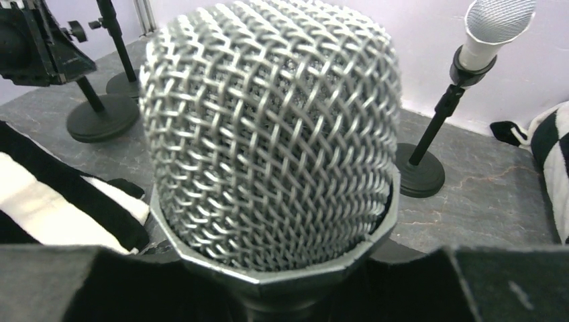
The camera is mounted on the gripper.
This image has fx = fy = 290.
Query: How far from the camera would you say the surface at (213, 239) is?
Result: 5.7 centimetres.
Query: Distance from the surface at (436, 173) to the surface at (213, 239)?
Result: 48.8 centimetres.
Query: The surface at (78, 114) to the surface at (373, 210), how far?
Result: 55.3 centimetres.
